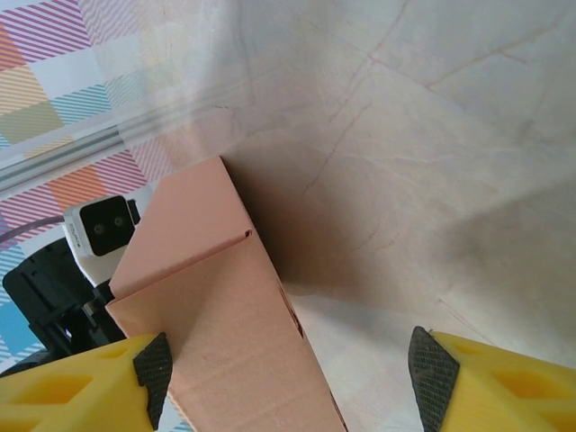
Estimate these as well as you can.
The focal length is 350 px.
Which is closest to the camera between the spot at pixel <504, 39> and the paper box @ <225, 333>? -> The spot at pixel <504, 39> is closer to the camera.
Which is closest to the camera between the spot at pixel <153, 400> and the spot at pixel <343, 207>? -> The spot at pixel <153, 400> is closer to the camera.
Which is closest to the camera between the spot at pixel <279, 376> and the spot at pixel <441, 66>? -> The spot at pixel <441, 66> is closer to the camera.
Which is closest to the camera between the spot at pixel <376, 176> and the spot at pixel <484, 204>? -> The spot at pixel <484, 204> is closer to the camera.
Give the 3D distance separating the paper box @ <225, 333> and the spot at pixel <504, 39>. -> My estimate is 3.6in.
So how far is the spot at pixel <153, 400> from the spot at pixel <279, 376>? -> Straight line: 1.5in.
